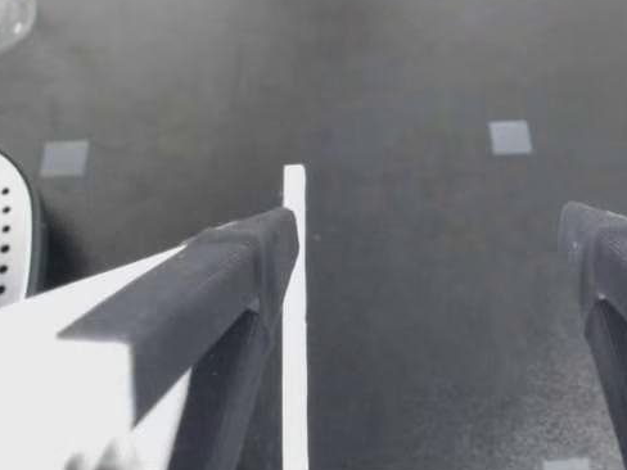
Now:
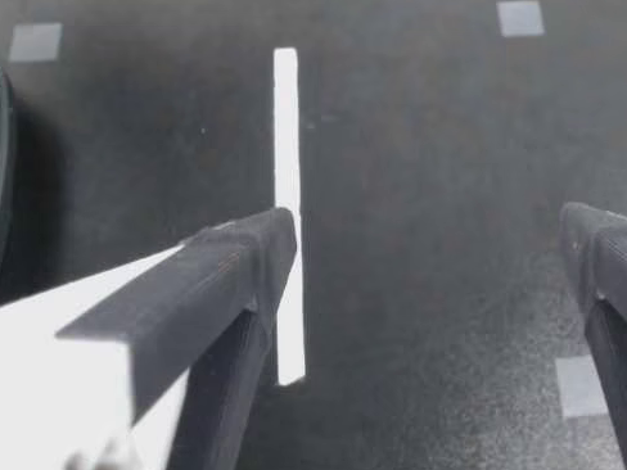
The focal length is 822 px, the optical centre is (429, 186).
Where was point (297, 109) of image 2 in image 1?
[303, 222]
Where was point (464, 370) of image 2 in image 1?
out of view
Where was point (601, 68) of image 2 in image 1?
[584, 184]
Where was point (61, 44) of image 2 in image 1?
[87, 160]
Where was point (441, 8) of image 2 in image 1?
[437, 128]
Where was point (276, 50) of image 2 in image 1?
[286, 166]
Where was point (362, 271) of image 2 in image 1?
[363, 375]
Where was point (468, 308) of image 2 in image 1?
[461, 411]
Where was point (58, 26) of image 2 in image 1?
[85, 143]
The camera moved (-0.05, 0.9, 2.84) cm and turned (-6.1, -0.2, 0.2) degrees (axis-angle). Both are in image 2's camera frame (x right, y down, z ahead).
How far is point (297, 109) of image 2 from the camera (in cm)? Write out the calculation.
Match in image 1: (303, 222)
Lens distortion: small
With the camera's turn undone = (303, 222) rotated by (6.1, 0.2, -0.2) degrees = (306, 135)
Parallax in y = 135 − 109 = 26 px
Pixels from centre = 135 − 186 = -51 px
Depth = (focal length × move down − pixels from centre × move ahead) / parallax = (822 × 0.9 − (-51) × 2.84) / 26 = (739.8 − (-144.84)) / 26 = 884.64 / 26 = 34.0 cm
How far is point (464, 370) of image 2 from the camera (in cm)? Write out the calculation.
Match in image 1: out of view, so can't triangulate
Estimated depth ≈ 30.0 cm
